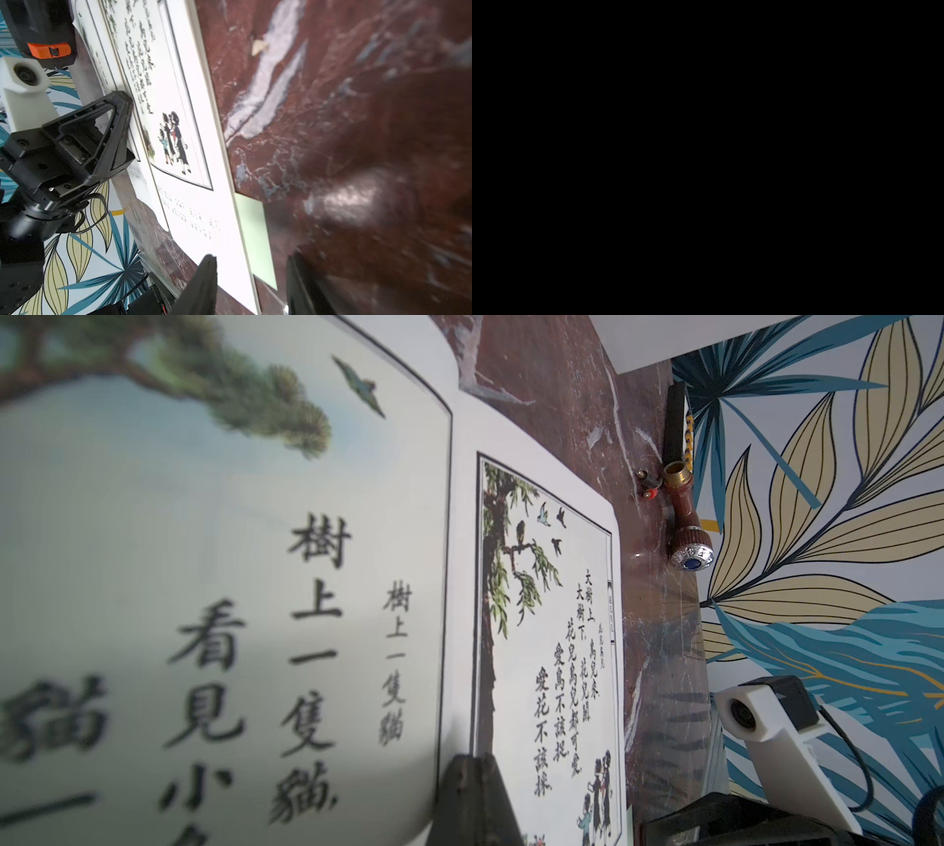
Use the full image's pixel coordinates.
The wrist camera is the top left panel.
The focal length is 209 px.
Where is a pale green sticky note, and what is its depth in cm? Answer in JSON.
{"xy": [255, 240], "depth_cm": 11.6}
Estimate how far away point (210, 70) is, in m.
0.101
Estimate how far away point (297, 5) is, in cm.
6.1
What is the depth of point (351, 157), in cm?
6.2
